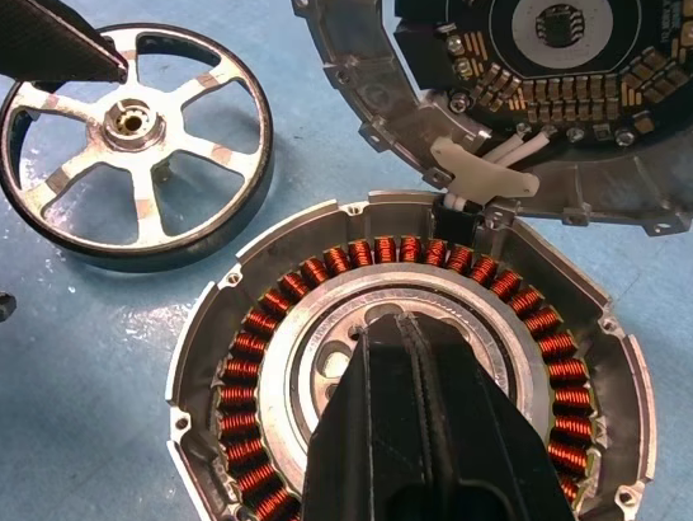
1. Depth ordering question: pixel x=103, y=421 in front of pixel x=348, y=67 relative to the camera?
no
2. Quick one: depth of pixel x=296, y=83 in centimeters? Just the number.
21.4
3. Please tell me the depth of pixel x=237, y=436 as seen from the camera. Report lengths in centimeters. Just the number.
10.6
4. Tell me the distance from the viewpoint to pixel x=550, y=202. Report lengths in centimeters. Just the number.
11.2
